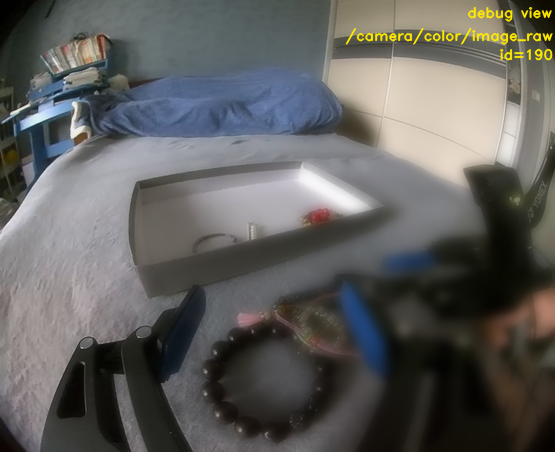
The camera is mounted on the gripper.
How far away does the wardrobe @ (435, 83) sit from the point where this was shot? Close to 881 mm.
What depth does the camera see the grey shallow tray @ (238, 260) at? Roughly 176 mm from the viewpoint.
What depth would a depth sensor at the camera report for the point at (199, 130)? Maybe 884 mm.
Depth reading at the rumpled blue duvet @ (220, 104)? It's 908 mm away.
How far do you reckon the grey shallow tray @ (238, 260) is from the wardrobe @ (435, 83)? I get 1538 mm.
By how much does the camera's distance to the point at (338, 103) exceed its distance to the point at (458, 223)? 716 mm farther.
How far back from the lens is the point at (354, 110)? It's roughly 1612 mm from the lens.
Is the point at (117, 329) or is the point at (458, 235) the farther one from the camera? Farther: the point at (458, 235)
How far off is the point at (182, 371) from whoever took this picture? The point at (182, 371) sits about 107 mm away.
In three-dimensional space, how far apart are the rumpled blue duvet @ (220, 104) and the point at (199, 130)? 165 mm or so.
